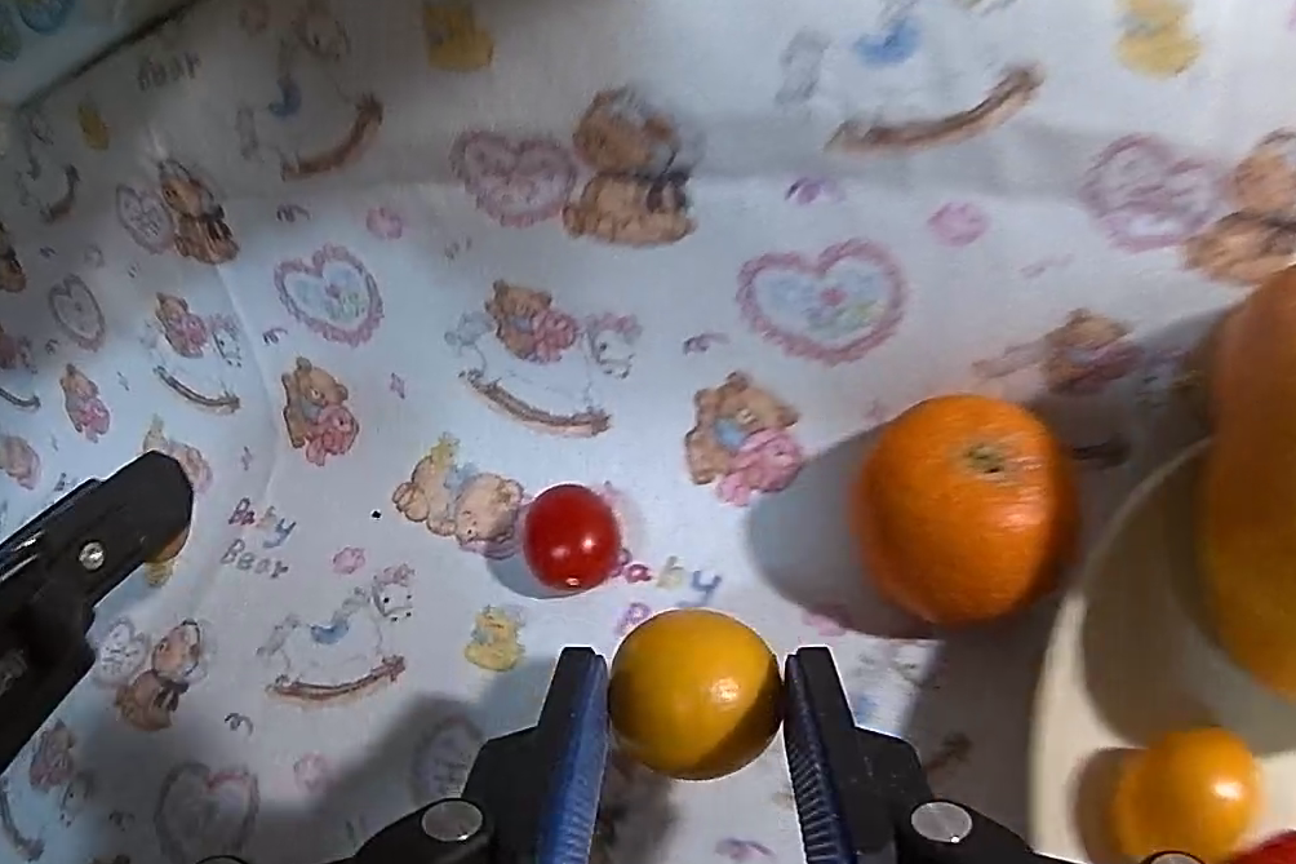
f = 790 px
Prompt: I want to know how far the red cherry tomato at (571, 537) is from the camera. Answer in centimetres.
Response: 18.0 cm.

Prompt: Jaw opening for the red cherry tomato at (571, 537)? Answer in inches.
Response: 0.9 in.

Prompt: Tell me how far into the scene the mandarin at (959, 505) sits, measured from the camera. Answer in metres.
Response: 0.145 m.

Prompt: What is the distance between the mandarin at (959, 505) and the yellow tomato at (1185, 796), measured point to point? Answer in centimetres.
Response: 7.0 cm.

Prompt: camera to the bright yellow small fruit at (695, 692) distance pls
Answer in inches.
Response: 4.6 in.

